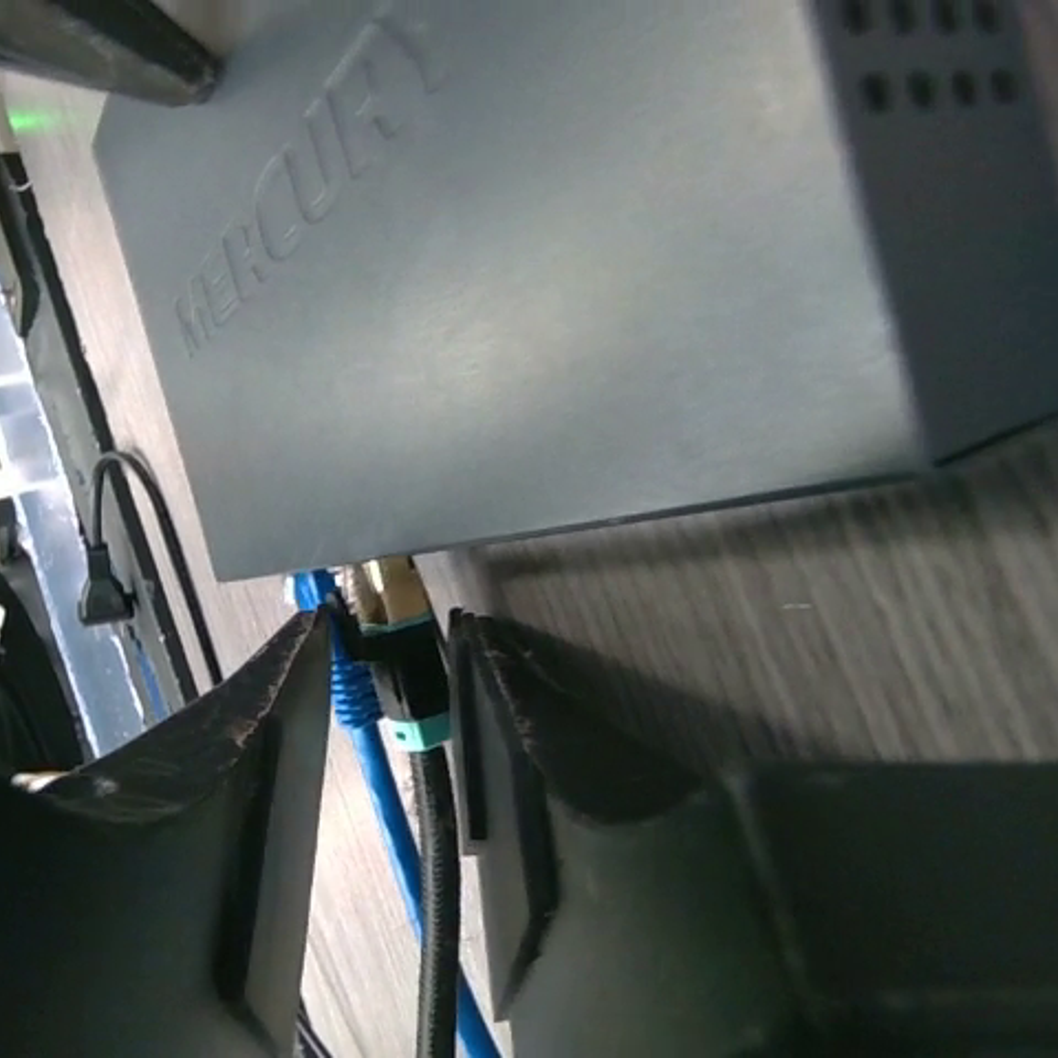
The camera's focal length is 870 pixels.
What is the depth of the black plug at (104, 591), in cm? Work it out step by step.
True span ~ 4.0 cm
Edges: (104, 545), (104, 624)
Span in pixels = 624 - 545 = 79 px
Distance from the camera = focal length * true span / span in pixels = 870 * 4.0 / 79 = 44.1 cm
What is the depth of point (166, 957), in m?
0.06
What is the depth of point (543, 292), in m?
0.08
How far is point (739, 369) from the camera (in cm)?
6.2
